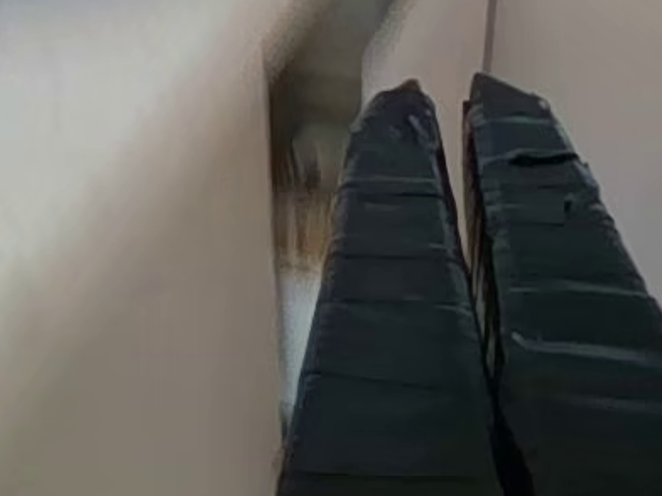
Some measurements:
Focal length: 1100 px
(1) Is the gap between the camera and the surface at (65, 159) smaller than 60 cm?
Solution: Yes
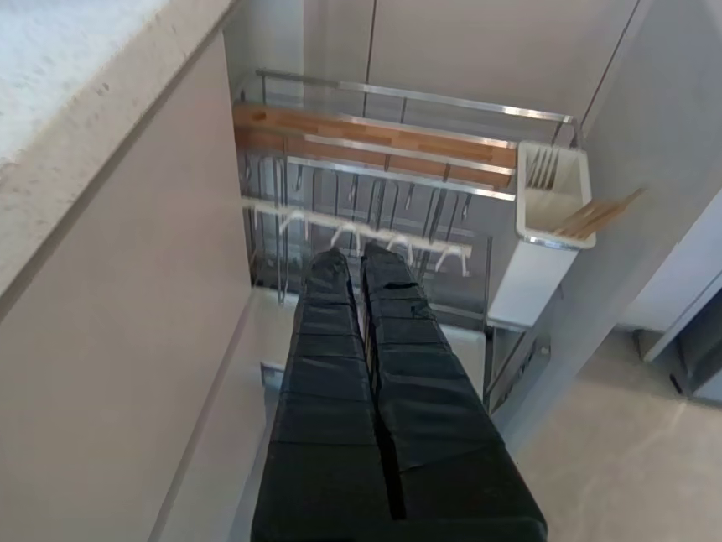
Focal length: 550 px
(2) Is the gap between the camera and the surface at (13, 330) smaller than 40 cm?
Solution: Yes
